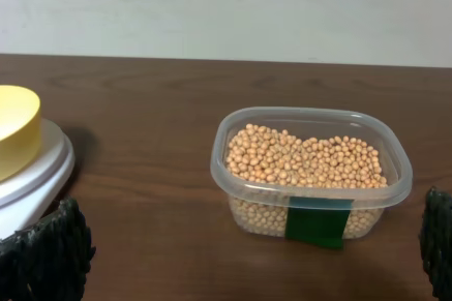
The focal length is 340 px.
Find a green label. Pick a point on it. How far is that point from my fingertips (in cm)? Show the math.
Where the fingertips would meet: pixel (246, 236), depth ≈ 9.5 cm
Green label: pixel (315, 224), depth ≈ 27.1 cm
Forward = object depth - fingertip depth = 27.1 - 9.5 = 17.6 cm
Right of the fingertips ≈ 5.6 cm
Down from the fingertips ≈ 5.6 cm
Total distance = √(forward² + right² + down²) = √(17.6² + 5.6² + 5.6²) = 19.3 cm
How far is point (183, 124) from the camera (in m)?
0.445
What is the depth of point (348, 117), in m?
0.331
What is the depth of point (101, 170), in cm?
36.7
